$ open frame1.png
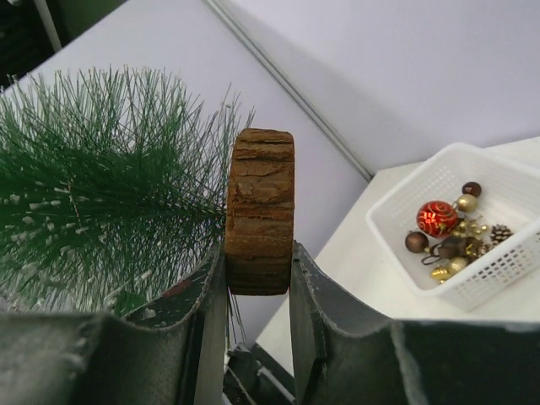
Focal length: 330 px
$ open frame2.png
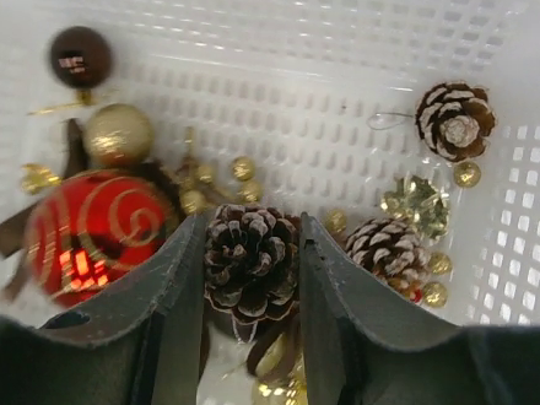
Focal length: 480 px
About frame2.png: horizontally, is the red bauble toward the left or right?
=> Left
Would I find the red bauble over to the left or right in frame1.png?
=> Right
